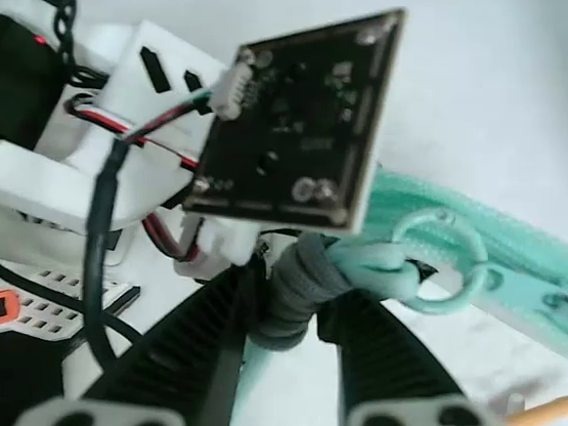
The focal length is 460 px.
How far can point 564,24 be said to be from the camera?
42.5 centimetres

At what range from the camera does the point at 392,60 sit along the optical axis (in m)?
0.095

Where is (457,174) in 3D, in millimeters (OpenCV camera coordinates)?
(139, -31, 365)

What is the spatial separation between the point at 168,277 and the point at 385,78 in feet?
0.801

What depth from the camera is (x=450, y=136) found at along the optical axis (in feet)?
1.223

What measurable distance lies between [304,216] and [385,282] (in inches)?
1.30

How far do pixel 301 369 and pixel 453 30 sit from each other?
0.313 metres

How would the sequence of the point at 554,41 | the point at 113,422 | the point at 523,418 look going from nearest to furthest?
the point at 113,422
the point at 523,418
the point at 554,41

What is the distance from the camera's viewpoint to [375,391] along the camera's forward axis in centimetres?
8.8

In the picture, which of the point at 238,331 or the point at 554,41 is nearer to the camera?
the point at 238,331

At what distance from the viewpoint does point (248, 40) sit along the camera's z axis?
1.180 ft

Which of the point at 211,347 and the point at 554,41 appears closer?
the point at 211,347

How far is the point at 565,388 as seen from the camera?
336 millimetres

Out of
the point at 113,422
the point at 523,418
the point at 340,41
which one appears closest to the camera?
the point at 113,422

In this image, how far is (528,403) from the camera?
0.327 meters

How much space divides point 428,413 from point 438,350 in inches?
10.72

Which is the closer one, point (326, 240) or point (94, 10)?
point (326, 240)

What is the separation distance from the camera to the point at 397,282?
0.382ft

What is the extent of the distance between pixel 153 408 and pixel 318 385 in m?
0.245

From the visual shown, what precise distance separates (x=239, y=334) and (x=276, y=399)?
8.25 inches

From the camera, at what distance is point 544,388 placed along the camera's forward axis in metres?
0.333

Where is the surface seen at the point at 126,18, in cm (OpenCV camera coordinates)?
(-11.7, -14.4, 34.5)

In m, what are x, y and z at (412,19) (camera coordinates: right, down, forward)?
(0.112, -0.168, 0.396)
